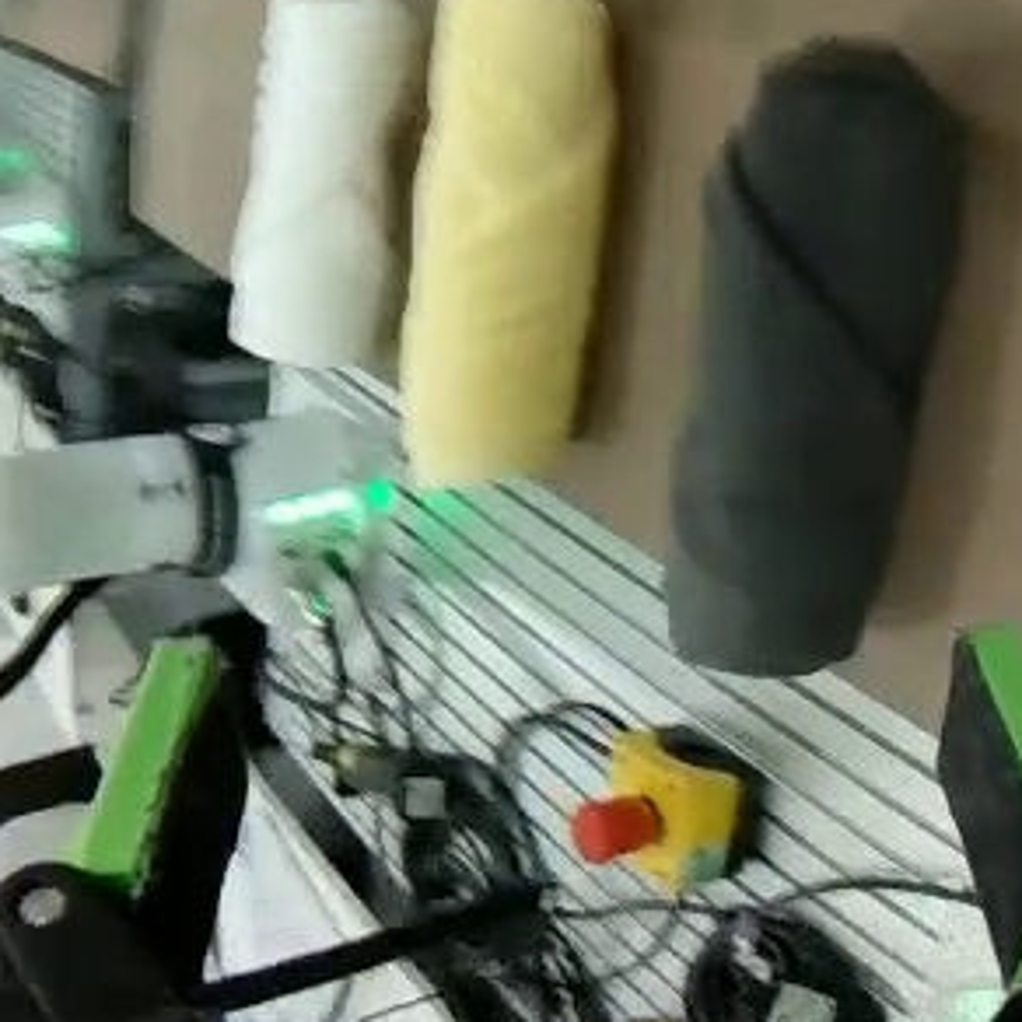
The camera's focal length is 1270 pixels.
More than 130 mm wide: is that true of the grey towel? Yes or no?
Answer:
No.
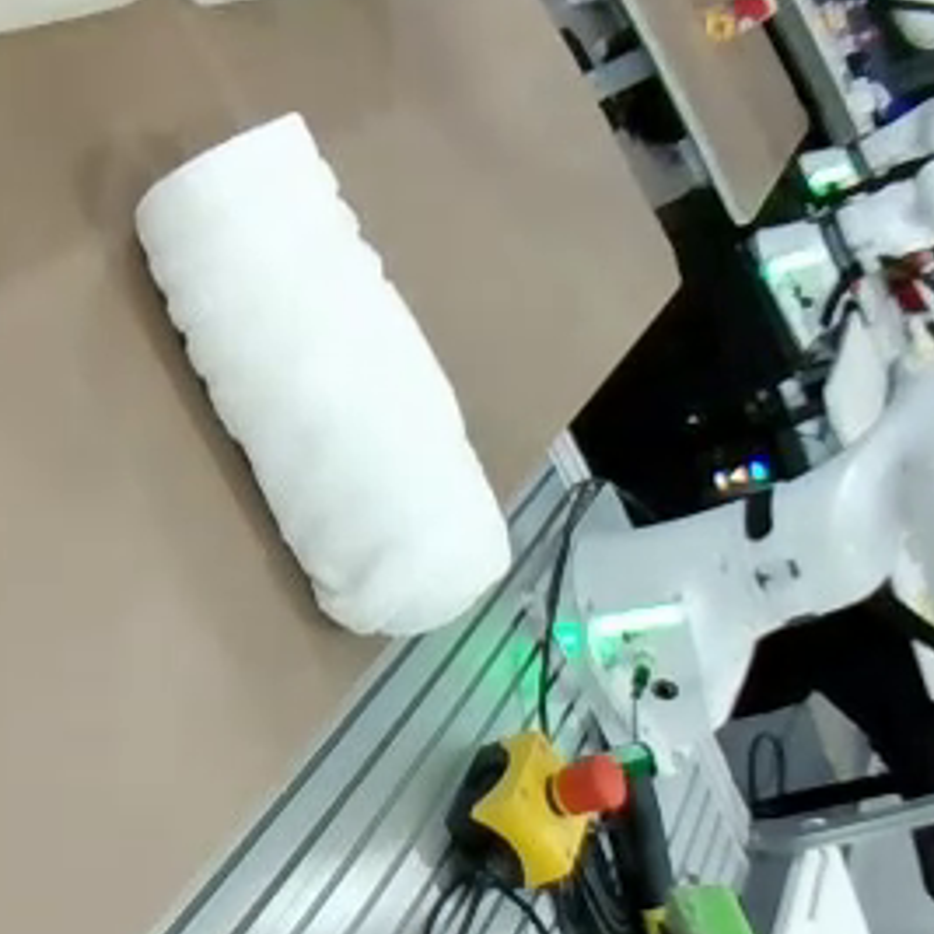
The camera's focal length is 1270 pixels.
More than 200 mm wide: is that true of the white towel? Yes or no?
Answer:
No.
